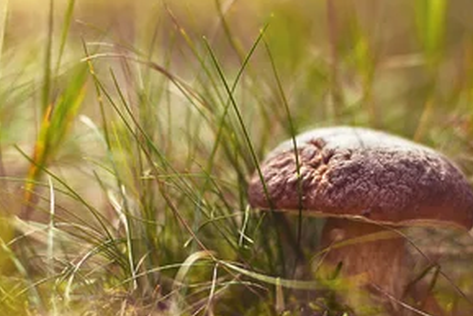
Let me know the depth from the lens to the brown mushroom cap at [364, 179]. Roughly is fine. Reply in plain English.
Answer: That's 34 cm.
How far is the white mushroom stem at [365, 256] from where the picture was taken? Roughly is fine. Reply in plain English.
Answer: That's 37 cm.
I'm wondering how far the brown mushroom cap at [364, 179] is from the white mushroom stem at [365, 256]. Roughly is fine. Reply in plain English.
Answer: My estimate is 4 cm.
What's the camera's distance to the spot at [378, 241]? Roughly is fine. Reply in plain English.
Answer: About 37 cm.
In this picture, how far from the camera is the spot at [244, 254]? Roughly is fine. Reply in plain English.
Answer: It's roughly 36 cm from the lens.
